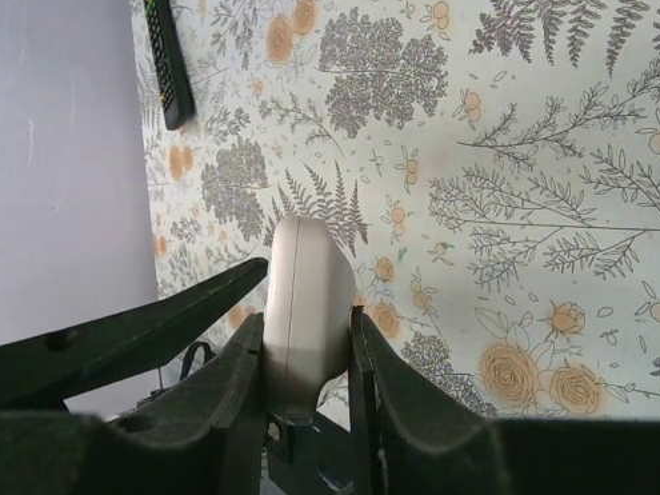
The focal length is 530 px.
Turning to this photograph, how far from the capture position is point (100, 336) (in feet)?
0.591

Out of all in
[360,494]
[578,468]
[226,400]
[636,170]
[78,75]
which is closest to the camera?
[578,468]

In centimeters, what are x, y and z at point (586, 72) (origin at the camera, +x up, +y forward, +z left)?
(8.4, 25.6, -12.3)

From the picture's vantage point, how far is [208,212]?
0.615 metres

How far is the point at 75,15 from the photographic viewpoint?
71.5cm

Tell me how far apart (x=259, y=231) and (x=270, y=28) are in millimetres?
190

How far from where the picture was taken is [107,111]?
2.483 ft

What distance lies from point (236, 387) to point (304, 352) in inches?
1.30

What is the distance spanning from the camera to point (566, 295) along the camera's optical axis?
0.280m

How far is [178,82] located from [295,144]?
22.3cm

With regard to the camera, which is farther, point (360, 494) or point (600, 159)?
point (600, 159)

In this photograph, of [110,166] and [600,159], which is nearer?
[600,159]

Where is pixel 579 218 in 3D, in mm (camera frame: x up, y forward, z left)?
(15, 269, -126)

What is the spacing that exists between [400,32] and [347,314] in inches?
10.51

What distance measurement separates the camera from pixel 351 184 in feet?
1.329

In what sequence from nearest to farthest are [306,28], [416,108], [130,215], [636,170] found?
[636,170] → [416,108] → [306,28] → [130,215]

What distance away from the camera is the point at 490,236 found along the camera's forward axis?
313mm

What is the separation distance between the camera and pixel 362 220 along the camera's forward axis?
40.1 centimetres

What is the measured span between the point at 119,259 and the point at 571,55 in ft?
2.305

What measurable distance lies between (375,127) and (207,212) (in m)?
0.305

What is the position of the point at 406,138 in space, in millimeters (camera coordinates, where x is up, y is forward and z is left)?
(73, 354, -51)

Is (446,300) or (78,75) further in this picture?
(78,75)

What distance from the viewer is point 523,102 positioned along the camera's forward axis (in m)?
0.284
